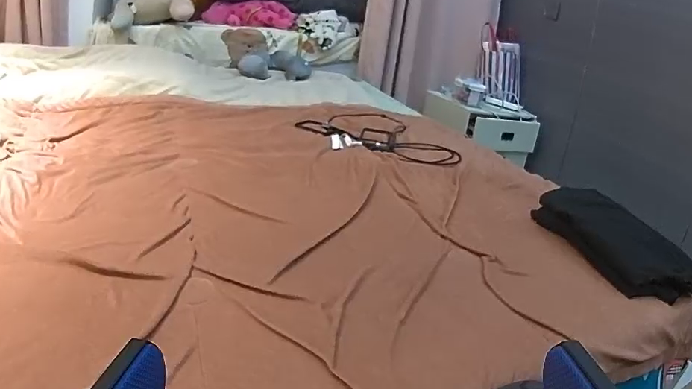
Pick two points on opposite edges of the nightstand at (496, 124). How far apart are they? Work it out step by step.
Real span ≈ 50.5 cm
Endpoints: (434, 91), (535, 145)
Span in pixels = sqrt((535 - 434)^2 + (145 - 91)^2) = 115 px
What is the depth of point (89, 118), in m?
0.95
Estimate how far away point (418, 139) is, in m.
1.10
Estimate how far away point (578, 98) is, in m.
1.72
